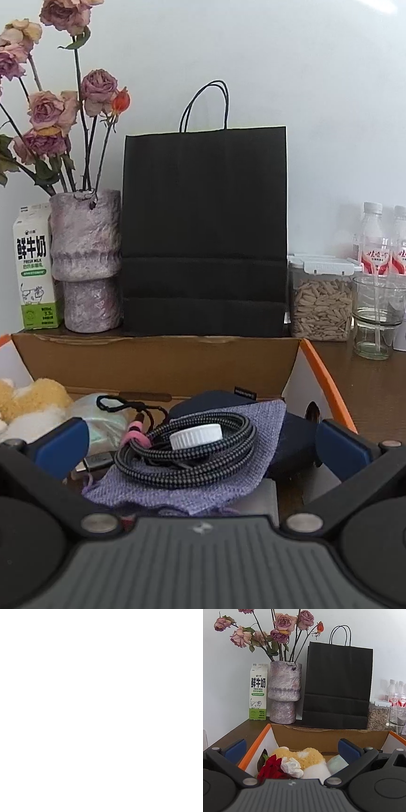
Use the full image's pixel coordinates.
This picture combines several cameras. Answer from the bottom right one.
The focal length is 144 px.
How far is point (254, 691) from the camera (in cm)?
56.1
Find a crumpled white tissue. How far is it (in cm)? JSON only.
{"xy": [291, 767], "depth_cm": 19.1}
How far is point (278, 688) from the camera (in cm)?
52.1
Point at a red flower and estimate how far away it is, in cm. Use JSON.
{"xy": [273, 766], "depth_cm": 18.9}
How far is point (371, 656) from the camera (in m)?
0.455
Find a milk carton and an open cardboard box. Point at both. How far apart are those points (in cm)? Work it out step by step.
Milk carton: pixel (258, 691), depth ~ 56.3 cm
Open cardboard box: pixel (322, 739), depth ~ 33.9 cm
Gap in the image plane ~ 25.1 cm
Depth gap = 56.3 - 33.9 = 22.4 cm
Total distance = sqrt(gap in the image plane**2 + depth gap**2) = sqrt(25.1**2 + 22.4**2) = 33.6 cm
